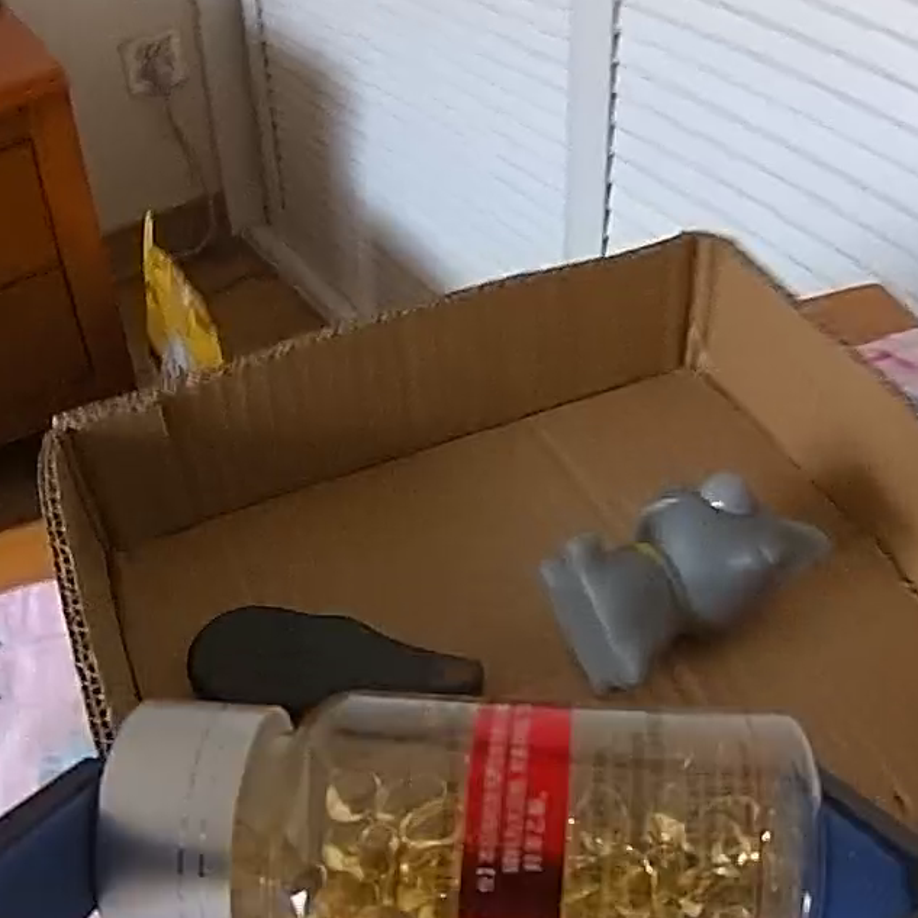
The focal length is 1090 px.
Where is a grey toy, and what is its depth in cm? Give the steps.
Location: (701, 560)
Opposite edges: (566, 636), (763, 509)
Span in pixels = sqrt((763 - 566)^2 + (636 - 509)^2) = 234 px
Real span ≈ 6.6 cm
Depth = focal length * real span / span in pixels = 1090 * 6.6 / 234 = 30.7 cm
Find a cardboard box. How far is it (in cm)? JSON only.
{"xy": [395, 469], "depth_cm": 39.0}
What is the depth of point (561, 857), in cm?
11.4
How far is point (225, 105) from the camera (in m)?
1.43
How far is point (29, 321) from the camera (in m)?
1.07
